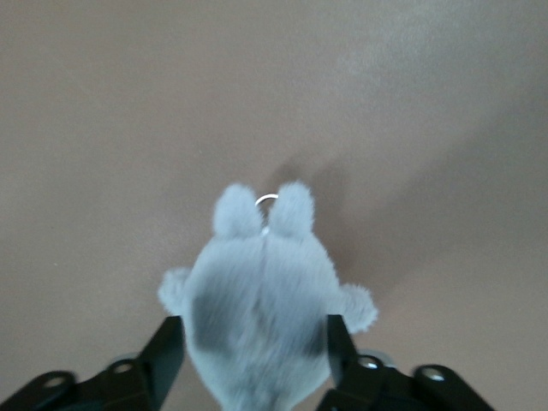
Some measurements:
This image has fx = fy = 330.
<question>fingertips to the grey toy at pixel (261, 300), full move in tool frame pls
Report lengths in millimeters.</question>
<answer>right by 4 millimeters / up by 22 millimeters / back by 20 millimeters</answer>
